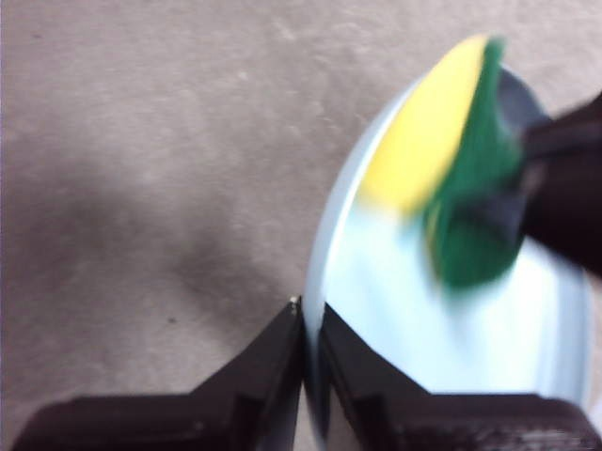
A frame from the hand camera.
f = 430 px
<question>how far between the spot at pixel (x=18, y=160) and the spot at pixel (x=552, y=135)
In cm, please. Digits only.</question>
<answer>31.5</answer>
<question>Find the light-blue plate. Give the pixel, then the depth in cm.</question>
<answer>(x=451, y=329), 17.8cm</answer>
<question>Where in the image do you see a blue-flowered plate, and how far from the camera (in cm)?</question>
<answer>Not visible.</answer>
